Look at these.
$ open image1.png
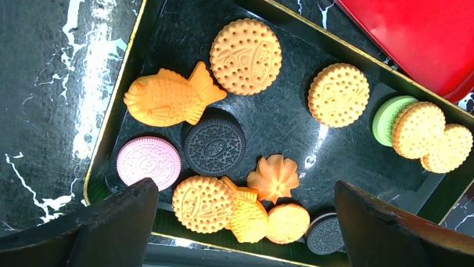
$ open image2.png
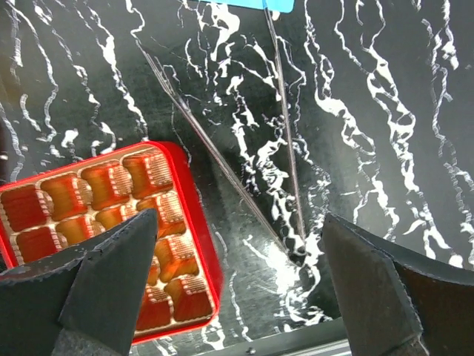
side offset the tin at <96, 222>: 15.5cm left
